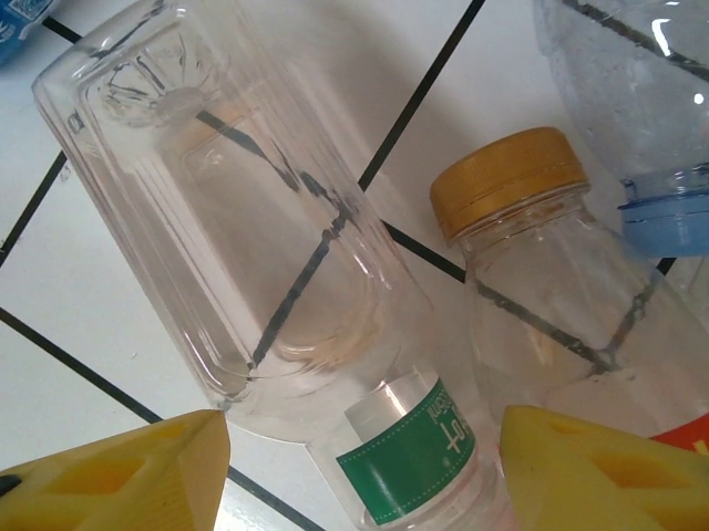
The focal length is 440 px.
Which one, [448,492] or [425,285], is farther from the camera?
[425,285]

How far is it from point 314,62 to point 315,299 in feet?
0.274

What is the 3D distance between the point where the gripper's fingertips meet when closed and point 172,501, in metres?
0.040

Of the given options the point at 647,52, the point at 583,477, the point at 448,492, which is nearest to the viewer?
the point at 583,477

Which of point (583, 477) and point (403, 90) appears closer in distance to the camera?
point (583, 477)

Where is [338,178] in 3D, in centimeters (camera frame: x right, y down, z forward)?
(-0.5, -3.1, 14.8)

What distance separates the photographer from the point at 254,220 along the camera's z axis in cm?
14.8

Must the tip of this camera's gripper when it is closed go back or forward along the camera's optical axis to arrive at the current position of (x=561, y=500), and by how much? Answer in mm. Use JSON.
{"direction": "back", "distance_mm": 26}

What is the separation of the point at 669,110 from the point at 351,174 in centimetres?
10.8

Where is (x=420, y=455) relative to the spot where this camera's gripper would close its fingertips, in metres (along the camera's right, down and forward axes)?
(0.013, 0.009, 0.008)

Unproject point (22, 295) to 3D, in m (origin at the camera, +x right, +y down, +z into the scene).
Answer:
(-0.121, 0.009, 0.158)

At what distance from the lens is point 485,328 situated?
14.2cm

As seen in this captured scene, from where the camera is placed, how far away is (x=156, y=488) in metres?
0.063

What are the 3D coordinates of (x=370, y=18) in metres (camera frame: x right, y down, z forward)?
(0.006, -0.089, 0.153)

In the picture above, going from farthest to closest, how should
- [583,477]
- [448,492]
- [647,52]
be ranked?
[647,52] > [448,492] > [583,477]

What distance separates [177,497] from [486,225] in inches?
3.48

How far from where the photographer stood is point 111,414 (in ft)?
0.506

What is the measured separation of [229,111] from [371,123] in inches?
1.94

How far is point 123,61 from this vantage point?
0.155 meters

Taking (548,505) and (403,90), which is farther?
(403,90)

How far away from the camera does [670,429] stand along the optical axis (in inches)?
3.50

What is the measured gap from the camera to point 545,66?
14.8 cm

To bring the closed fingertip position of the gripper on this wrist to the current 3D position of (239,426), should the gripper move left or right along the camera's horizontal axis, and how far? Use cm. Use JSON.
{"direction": "left", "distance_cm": 4.1}

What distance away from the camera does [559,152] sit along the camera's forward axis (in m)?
0.108

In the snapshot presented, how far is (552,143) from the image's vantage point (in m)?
0.108

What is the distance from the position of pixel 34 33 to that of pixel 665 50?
8.80 inches

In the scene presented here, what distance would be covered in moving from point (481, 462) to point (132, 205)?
148mm
